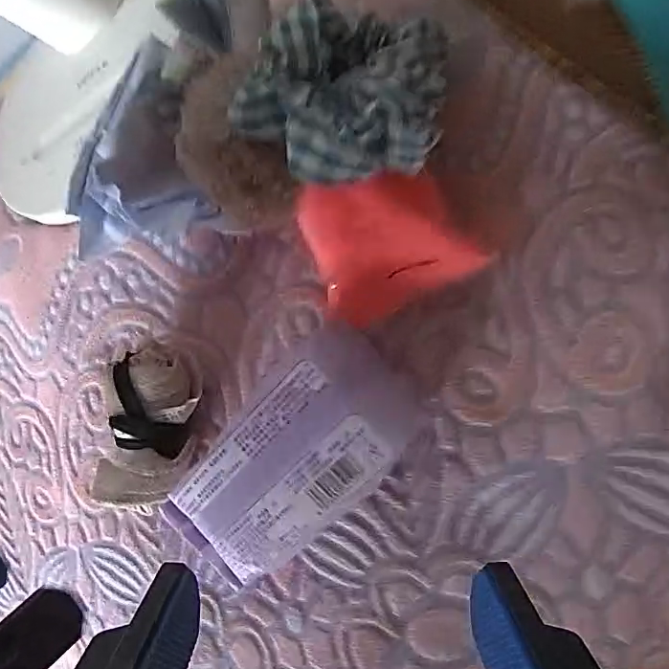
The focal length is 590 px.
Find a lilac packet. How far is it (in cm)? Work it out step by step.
Location: (294, 456)
Endpoints: (244, 407), (349, 510)
Size in the image = sqrt((349 - 244)^2 + (510 - 407)^2) = 147 px
Actual size: about 4.1 cm
Distance = focal length * actual size / size in the image = 590 * 4.1 / 147 = 16.5 cm
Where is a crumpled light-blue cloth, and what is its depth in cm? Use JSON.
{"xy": [123, 168], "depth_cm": 16.5}
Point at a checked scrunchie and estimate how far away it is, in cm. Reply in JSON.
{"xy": [342, 100], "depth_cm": 12.5}
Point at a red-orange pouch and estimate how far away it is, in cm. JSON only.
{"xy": [387, 243], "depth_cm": 15.7}
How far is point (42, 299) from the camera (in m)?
0.241
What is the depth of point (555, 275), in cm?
15.2
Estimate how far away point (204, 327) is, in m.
0.204
